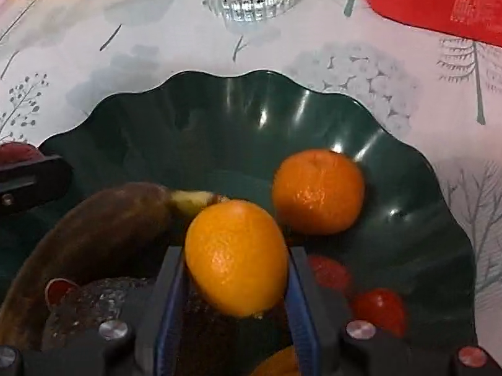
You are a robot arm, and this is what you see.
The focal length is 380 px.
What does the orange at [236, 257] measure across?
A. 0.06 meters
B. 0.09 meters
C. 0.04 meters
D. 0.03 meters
D

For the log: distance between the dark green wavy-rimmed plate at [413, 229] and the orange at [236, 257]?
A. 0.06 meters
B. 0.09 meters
B

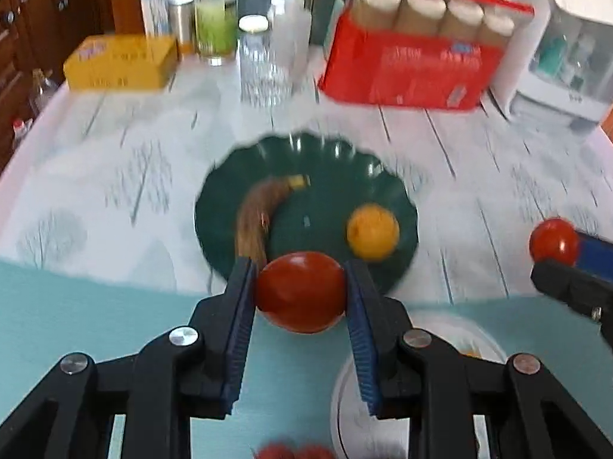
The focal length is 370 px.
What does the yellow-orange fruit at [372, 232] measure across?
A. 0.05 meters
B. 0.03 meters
A

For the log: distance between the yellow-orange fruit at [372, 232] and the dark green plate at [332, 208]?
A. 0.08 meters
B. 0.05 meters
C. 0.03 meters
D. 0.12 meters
A

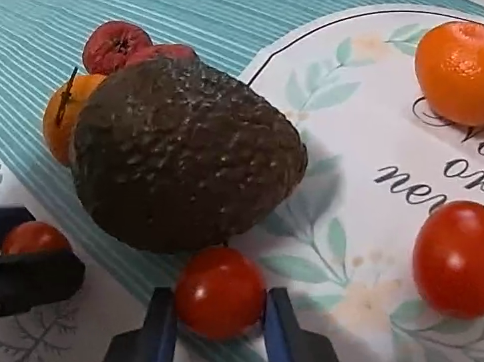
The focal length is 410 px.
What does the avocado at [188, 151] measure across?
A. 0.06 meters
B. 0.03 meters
A

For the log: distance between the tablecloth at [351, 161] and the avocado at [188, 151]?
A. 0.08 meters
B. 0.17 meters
A

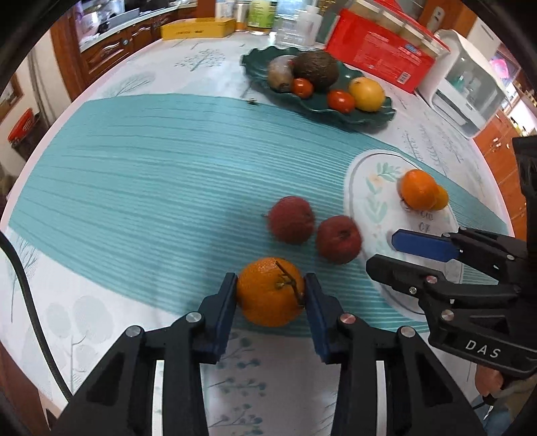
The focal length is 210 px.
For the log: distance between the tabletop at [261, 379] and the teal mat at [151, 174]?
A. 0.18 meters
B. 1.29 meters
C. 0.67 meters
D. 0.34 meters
A

